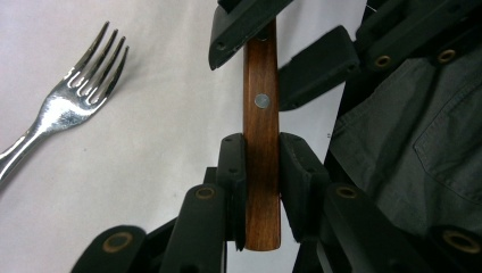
In the real world, the longest dimension of the wooden handle is about 7.5 centimetres.
In reality, the wooden handle is 1.2 centimetres wide.
Of the wooden handle and the fork, nearest the camera position is the wooden handle.
